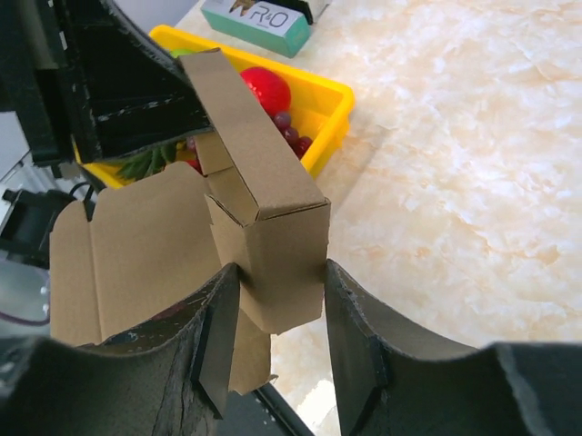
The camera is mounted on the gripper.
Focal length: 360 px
distance to the spot at pixel <159, 216> minus distance to the spot at pixel <349, 421>: 13 cm
Distance (the spot at pixel <573, 310>, the spot at pixel <358, 325>): 33 cm
the spot at pixel <258, 93> ↔ the spot at pixel <9, 239> distance: 31 cm
the spot at pixel <526, 67> depth estimate: 40 cm
distance the spot at pixel <526, 67> to the spot at pixel <349, 421>: 46 cm
lens-to-spot at pixel <9, 239> distance: 36 cm
